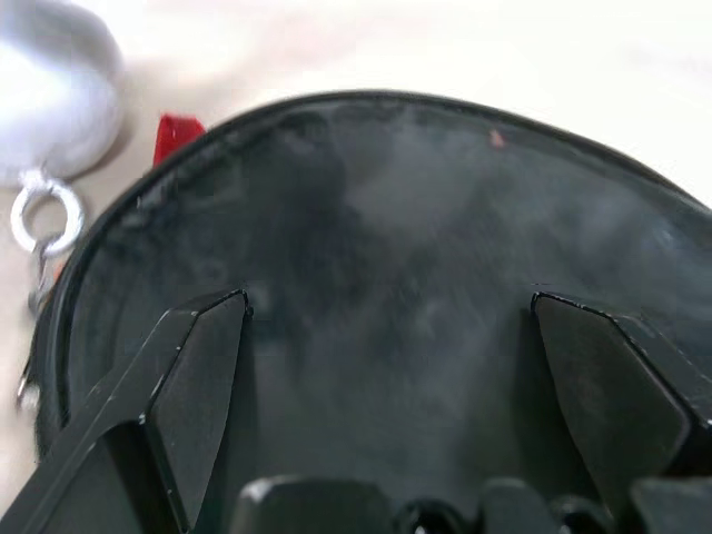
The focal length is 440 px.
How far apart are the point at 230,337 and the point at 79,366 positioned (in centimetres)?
3.1

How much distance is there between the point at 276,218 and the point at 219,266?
0.02 meters

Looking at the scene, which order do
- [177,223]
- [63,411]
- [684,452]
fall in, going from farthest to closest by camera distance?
[177,223], [63,411], [684,452]

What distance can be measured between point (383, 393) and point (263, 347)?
0.097 ft

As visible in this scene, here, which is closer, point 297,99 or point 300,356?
point 300,356

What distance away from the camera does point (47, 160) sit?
0.14 meters

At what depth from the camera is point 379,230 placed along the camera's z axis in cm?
12.0

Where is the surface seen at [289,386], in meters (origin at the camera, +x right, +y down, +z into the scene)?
(-0.014, 0.026, 0.097)

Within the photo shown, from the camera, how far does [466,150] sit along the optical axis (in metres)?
0.14

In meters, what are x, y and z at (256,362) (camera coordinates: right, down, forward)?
(-0.023, 0.021, 0.100)

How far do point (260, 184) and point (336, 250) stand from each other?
0.03m

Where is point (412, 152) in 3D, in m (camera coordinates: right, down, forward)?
(0.018, -0.036, 0.136)

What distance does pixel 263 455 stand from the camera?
0.09 metres

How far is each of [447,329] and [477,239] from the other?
0.098ft

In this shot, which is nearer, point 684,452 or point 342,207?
point 684,452

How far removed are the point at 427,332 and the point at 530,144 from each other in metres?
0.08

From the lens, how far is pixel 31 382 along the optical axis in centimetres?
11.4

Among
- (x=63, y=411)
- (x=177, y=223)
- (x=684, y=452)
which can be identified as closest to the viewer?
(x=684, y=452)

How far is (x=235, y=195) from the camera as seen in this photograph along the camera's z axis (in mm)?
123

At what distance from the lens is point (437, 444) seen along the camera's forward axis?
9.2cm

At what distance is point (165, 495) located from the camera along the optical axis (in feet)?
0.20

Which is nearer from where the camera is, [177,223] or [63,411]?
[63,411]

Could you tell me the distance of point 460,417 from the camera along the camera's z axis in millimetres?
95
